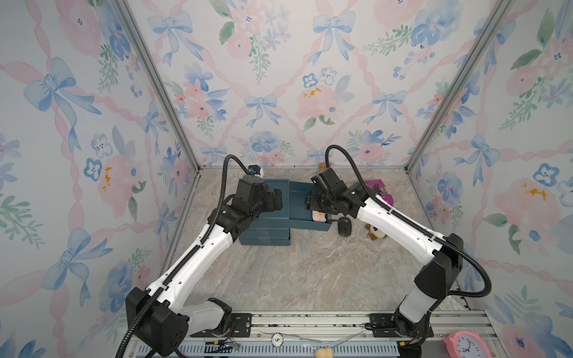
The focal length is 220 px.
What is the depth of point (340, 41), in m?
0.812
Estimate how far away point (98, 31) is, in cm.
63.6
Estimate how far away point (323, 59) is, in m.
0.858
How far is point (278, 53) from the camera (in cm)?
84.0
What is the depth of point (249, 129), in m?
1.086
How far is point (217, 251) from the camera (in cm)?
48.6
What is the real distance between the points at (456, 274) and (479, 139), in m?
0.597
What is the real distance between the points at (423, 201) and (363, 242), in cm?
45.2
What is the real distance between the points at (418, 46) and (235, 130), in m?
0.823
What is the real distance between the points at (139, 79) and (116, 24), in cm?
16.2
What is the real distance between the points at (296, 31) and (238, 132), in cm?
50.7
